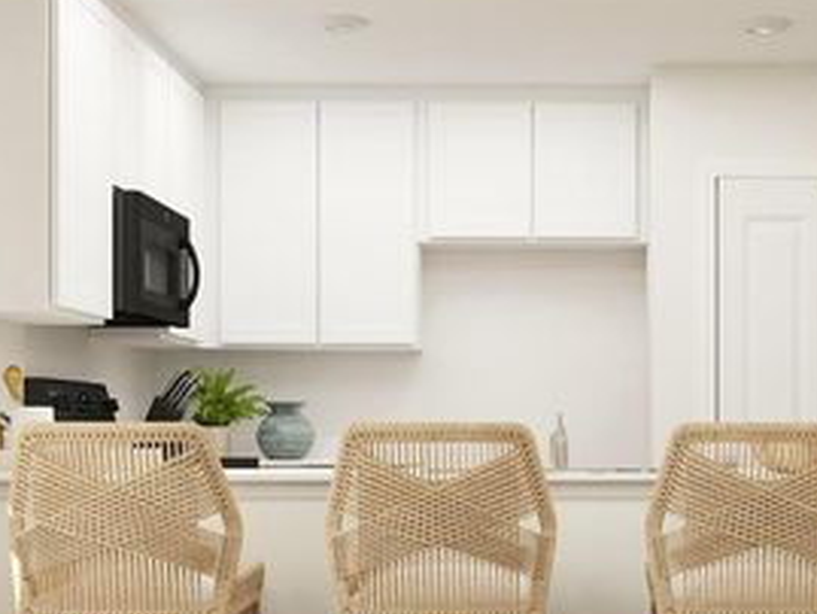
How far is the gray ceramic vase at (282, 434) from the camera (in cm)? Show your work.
Edges: (256, 433), (315, 433)
True span ≈ 24.7 cm
Span in pixels = 315 - 256 = 59 px
Focal length ≈ 1340 px
Distance from the camera = focal length × true span / span in pixels = 1340 × 24.7 / 59 = 561.0 cm
